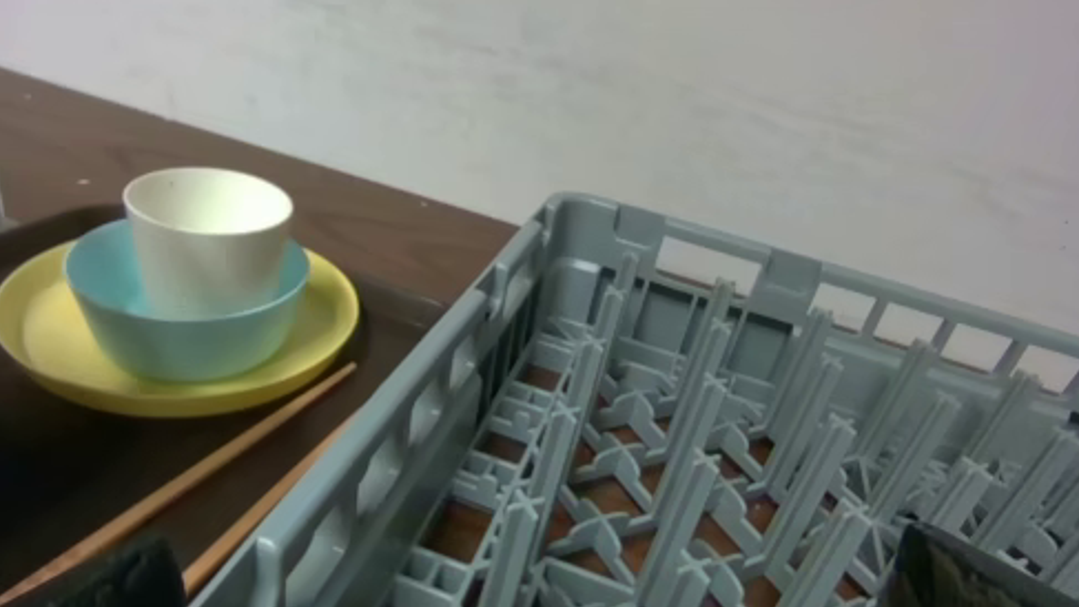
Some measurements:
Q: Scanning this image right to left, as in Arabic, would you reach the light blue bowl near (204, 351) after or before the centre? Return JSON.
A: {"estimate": "after"}
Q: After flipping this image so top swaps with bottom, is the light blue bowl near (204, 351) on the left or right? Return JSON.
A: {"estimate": "left"}
